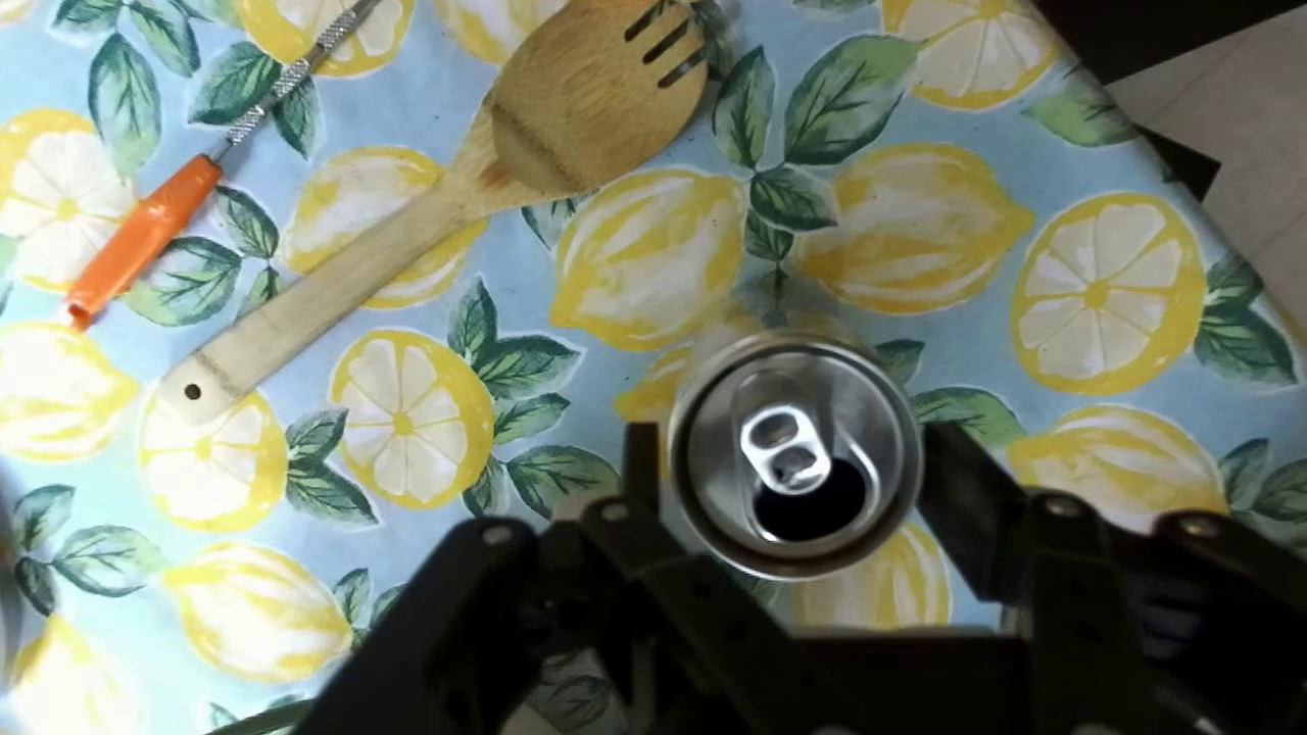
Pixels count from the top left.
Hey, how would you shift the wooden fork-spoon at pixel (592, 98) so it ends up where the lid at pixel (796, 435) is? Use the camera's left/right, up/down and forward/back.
Right by 54 mm, then down by 119 mm, then back by 133 mm.

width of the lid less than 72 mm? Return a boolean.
True

